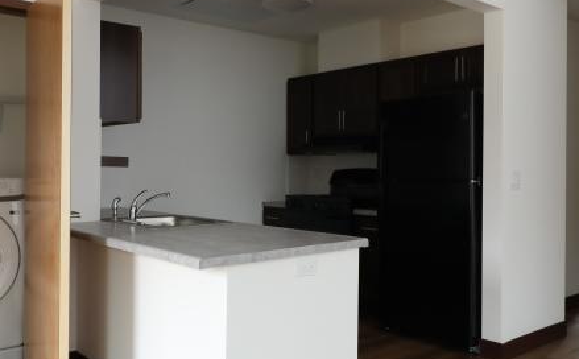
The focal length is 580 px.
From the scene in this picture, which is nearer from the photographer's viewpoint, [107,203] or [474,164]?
[474,164]

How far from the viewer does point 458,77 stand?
179 inches

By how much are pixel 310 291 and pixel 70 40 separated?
1.44m

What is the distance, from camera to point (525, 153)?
12.8 ft

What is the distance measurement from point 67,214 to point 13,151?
5.44 feet

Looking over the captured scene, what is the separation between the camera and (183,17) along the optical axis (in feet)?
17.0

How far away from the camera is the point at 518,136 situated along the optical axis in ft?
12.7

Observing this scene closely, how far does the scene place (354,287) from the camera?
2.67 metres

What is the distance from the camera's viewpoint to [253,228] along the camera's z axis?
300 cm

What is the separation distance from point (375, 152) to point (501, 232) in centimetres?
197

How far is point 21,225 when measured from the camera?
3117 millimetres

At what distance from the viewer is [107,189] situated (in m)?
4.70

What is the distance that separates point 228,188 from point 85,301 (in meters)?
2.56

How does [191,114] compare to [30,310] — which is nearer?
[30,310]

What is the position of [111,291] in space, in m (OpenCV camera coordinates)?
(-0.91, 0.56, 2.88)

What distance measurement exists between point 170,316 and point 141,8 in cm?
325

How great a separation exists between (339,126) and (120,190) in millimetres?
2063

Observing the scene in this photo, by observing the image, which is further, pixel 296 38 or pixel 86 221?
pixel 296 38

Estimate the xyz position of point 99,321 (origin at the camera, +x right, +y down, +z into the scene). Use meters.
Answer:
(-1.01, 0.75, 3.00)

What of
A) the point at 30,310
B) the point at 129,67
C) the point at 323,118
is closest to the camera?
the point at 30,310

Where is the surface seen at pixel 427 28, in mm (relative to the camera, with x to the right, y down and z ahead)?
(1237, -1369, 5424)

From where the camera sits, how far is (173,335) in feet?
7.99

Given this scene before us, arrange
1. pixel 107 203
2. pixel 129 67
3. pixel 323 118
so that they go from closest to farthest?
pixel 129 67, pixel 107 203, pixel 323 118
